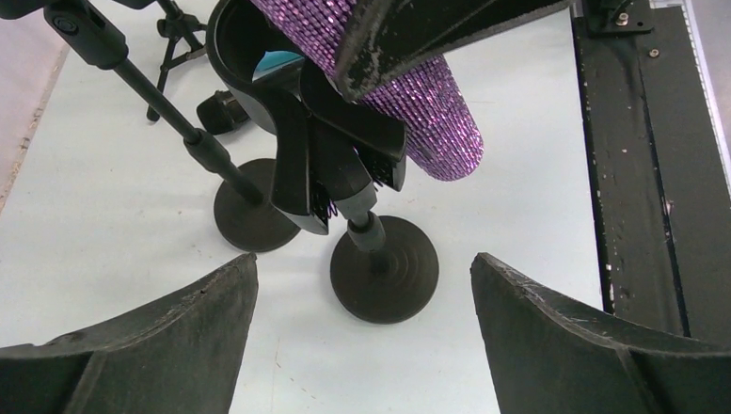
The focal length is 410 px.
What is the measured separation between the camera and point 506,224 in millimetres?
414

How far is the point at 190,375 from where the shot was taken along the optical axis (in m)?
0.094

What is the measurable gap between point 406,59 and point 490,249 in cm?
32.2

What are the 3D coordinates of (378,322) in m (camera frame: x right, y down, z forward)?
(0.013, 0.111, 0.389)

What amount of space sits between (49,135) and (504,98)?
597mm

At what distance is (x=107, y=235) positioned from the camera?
0.477m

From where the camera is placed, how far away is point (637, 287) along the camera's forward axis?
1.216 feet

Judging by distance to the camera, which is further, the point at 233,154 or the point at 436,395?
the point at 233,154

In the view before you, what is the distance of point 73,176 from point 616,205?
63.7 centimetres

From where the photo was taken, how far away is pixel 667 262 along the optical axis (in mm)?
374

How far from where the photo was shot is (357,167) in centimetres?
16.9

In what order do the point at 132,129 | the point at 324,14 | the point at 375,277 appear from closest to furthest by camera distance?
the point at 324,14, the point at 375,277, the point at 132,129

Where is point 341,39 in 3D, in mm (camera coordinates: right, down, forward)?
(-7, -47, 115)

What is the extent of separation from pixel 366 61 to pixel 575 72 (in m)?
0.444

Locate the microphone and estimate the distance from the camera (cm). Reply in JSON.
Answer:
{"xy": [418, 110], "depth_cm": 16.5}

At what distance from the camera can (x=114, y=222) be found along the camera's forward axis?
483 millimetres

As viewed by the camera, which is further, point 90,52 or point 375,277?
point 375,277

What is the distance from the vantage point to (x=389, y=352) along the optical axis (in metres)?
0.384
